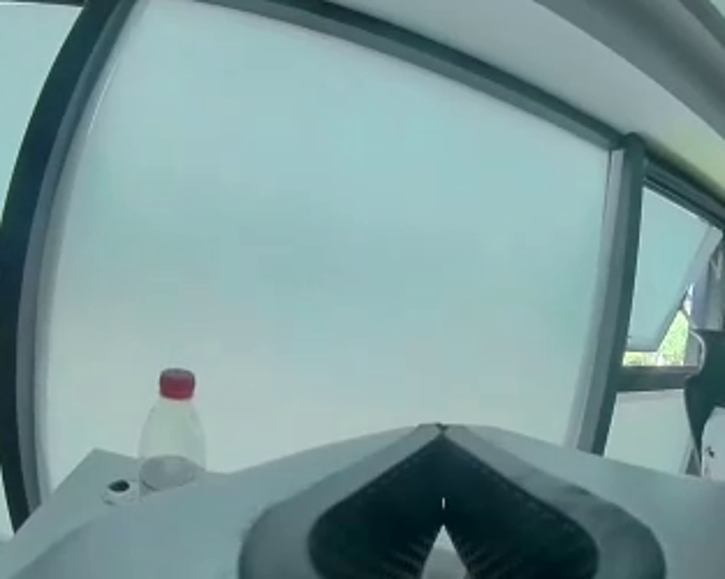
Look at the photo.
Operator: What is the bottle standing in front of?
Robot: The bottle is in front of a large frosted pane.
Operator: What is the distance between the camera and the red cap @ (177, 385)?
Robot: 289 mm.
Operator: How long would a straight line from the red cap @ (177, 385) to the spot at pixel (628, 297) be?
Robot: 1247 mm.
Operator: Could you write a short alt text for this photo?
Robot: Wrist-camera view of a clear plastic bottle with a red cap beside a frosted window, with gripper fingers in the foreground.
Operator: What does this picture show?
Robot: A gripper's dark fingers reach into view over a pale surface with a clear, red-capped bottle on it, in front of a large frosted window pane.
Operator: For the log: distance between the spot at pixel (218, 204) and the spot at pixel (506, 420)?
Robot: 1028 mm.
